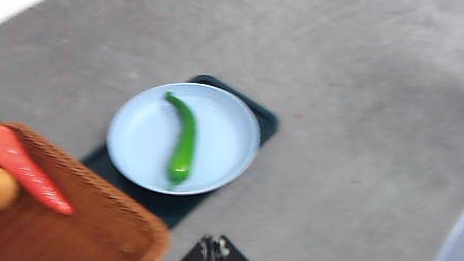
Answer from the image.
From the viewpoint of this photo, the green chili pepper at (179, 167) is 62 cm away.
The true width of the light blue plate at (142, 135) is 21 cm.
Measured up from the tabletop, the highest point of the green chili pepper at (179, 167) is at 2 cm.
